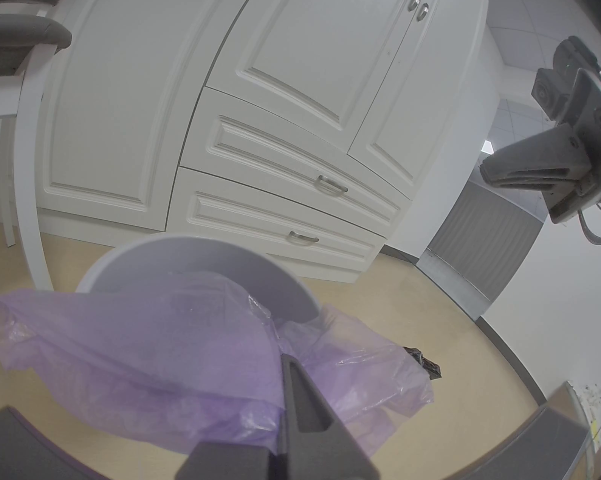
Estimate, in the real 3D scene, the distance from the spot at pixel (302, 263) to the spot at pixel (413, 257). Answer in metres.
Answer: 1.898 m
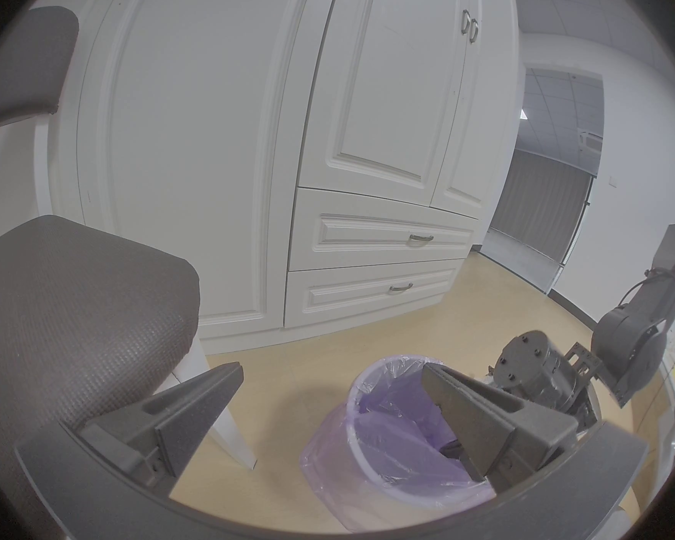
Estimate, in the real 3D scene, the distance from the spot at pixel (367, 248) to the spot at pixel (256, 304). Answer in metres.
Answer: 0.306 m
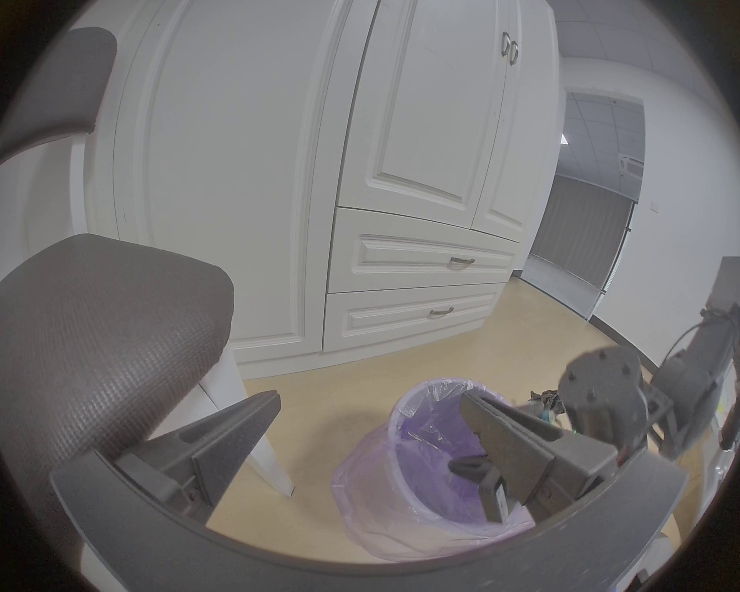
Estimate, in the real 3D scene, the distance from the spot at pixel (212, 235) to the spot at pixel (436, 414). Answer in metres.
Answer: 0.492 m
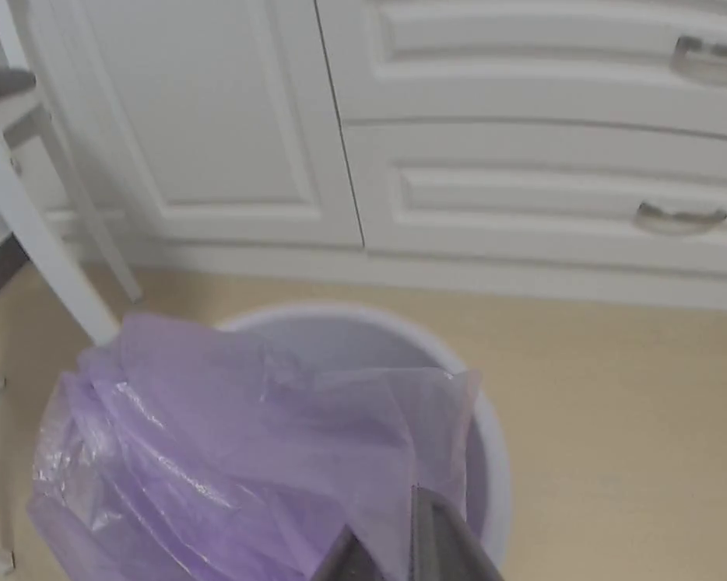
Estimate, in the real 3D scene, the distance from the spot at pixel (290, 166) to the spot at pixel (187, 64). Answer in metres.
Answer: 0.184 m
